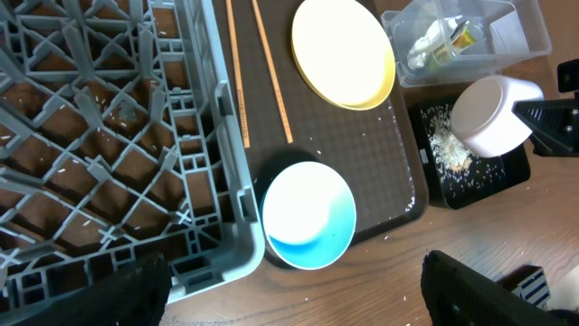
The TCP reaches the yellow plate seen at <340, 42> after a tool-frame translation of seven centimetres right, four centimetres up and forty-two centimetres forward.
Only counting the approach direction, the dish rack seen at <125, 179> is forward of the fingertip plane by eighteen centimetres.
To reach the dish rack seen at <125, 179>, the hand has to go left.
